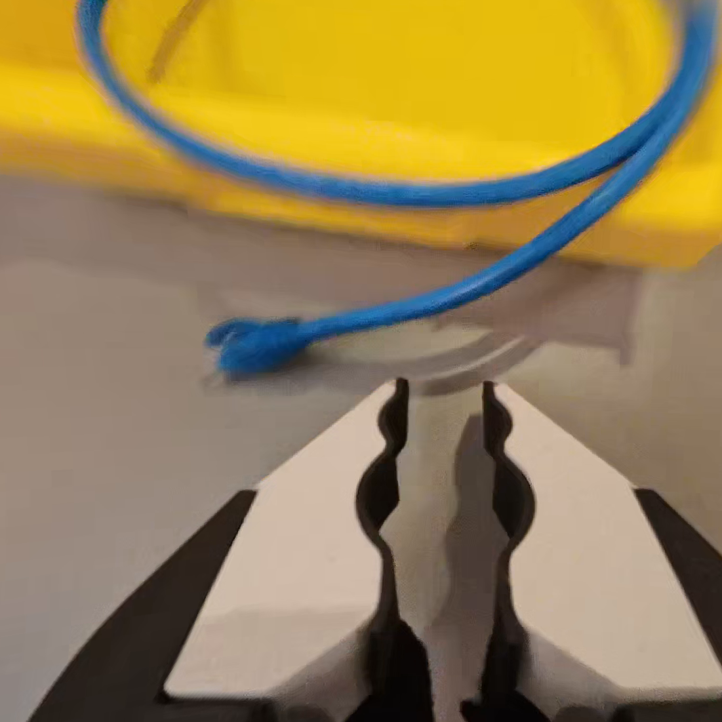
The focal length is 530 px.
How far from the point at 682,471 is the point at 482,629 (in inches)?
3.17

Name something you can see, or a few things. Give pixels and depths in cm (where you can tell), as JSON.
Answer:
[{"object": "limp blue cord", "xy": [366, 191]}, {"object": "yellow bin", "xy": [673, 232], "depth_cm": 12.8}]

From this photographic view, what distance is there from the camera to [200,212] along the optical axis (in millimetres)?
198

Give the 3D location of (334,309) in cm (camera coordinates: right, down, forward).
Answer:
(-0.6, -1.5, 18.2)

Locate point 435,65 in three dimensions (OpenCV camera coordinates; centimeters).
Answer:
(2.9, -9.9, 19.7)

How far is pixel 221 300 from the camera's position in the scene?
18.9cm

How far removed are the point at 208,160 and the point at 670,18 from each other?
0.554ft

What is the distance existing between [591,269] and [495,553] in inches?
3.88

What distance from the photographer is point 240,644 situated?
0.067 metres

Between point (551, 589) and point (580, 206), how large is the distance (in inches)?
3.36

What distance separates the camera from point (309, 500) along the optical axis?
9.2 centimetres

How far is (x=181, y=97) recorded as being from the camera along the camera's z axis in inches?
5.78

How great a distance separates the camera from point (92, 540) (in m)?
0.175

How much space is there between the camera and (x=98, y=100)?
15.0 cm

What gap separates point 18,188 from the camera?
0.689 feet
